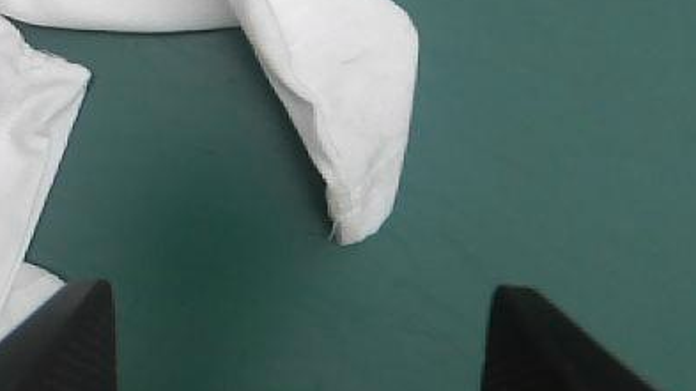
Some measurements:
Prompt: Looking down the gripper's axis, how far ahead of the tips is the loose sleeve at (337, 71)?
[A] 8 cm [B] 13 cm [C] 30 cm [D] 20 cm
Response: D

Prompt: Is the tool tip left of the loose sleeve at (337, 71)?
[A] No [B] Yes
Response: B

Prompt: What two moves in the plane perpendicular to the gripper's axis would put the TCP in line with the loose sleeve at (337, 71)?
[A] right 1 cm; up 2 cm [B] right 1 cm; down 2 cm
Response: B

